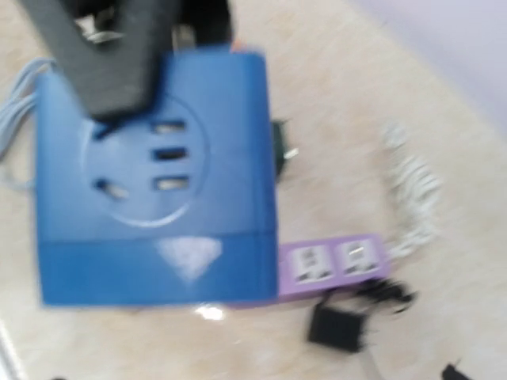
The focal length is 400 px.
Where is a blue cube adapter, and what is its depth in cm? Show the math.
Location: (155, 205)
Opposite edges: (36, 182), (274, 172)
Span in the image = √((274 − 36)² + (182 − 172)²) = 238 px
Real span ≈ 5.5 cm
Depth = focal length × real span / span in the image = 400 × 5.5 / 238 = 9.2 cm
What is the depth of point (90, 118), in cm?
8.2
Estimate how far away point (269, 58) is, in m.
0.57
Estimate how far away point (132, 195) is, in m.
0.09
